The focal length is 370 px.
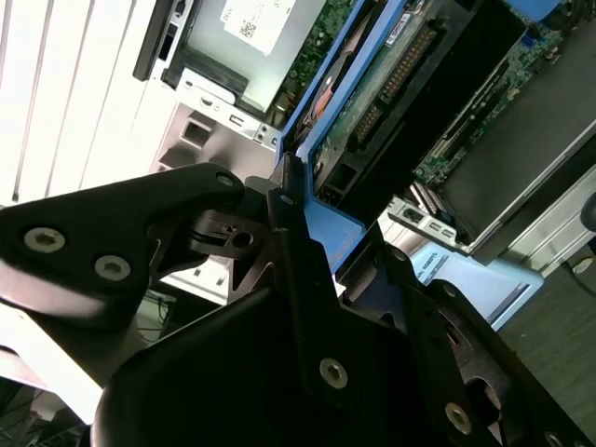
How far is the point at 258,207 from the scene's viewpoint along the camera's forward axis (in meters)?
0.11

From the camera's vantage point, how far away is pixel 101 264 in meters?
0.07

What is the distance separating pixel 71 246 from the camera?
0.07 metres

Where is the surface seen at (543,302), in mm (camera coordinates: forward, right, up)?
(1735, 1173, -385)

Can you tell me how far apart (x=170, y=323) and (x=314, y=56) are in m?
1.22

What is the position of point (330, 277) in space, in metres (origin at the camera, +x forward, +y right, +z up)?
(0.090, 0.008, -0.014)

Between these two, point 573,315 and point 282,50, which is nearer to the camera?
point 282,50

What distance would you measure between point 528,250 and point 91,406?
0.64 meters

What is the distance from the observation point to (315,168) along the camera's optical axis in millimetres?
154

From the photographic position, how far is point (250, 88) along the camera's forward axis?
0.957ft

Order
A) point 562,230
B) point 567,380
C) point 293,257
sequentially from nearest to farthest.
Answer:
point 293,257, point 562,230, point 567,380

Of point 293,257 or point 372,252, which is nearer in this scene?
point 293,257

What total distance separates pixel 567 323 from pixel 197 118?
2105mm

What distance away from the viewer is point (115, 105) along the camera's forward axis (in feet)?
1.49

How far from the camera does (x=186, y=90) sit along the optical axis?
280mm

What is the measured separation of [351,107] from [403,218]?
0.21m

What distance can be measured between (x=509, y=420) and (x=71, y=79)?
20.57 inches

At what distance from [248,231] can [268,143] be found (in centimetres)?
20.3

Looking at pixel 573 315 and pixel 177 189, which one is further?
pixel 573 315

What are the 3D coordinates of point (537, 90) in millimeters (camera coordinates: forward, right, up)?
(399, 263, 143)

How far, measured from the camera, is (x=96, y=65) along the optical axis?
42.9 centimetres

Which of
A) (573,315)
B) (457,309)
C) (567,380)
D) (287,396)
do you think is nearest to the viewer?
(287,396)

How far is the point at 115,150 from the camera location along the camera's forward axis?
0.48m
